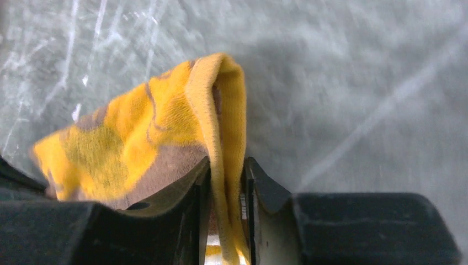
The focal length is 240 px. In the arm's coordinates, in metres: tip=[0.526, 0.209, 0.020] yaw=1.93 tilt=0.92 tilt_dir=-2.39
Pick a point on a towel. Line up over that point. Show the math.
Towel: pixel (107, 161)
Where the gripper would land: (229, 161)
Gap right in the picture ~ -0.115 m
Gap up in the picture ~ -0.009 m
Picture right, in the arm's axes = (cos(yaw), sin(yaw)) = (cos(1.93), sin(1.93)) = (-0.352, 0.936)
Picture up, in the arm's axes = (-sin(yaw), cos(yaw)) = (-0.936, -0.352)
Move = gap right * picture right + gap up * picture up = -0.115 * (-0.352, 0.936) + (-0.009) * (-0.936, -0.352) = (0.049, -0.104) m
Target = tip + move = (0.526, 0.209) + (0.049, -0.104) = (0.575, 0.105) m
Distance to move = sqrt(0.049**2 + (-0.104)**2) = 0.115 m
Lined up before the move (within 0.02 m)? 0.115 >= 0.02, so no
